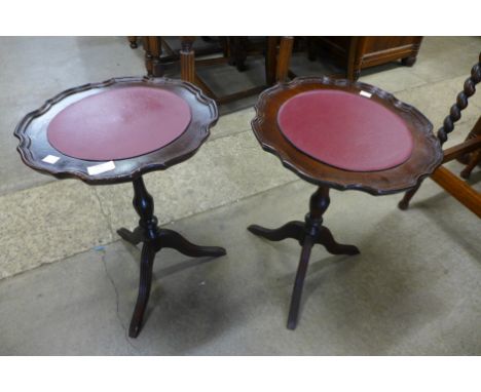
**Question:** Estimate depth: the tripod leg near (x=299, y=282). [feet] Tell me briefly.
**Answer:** Maybe 4.1 feet.

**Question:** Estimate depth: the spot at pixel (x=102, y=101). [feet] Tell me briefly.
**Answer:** Maybe 3.6 feet.

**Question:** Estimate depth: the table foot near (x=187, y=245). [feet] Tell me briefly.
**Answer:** Maybe 4.4 feet.

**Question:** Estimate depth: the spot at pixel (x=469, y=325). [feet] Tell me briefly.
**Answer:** Maybe 4.2 feet.

